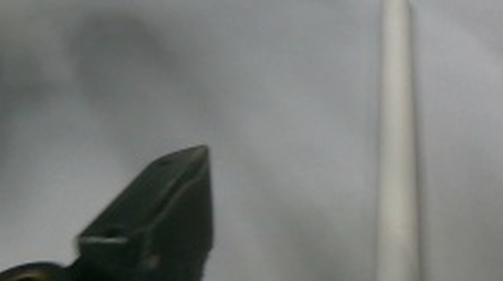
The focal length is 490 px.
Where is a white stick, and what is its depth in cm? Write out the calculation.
Pixel: (396, 154)
Opposite edges: (378, 160), (416, 160)
Size in the image = 416 - 378 = 38 px
Physical size ~ 1.3 cm
Distance from the camera = focal length * physical size / size in the image = 490 * 1.3 / 38 = 16.8 cm
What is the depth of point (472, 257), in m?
0.150
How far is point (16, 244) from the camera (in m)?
0.174
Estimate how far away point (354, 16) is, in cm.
22.1
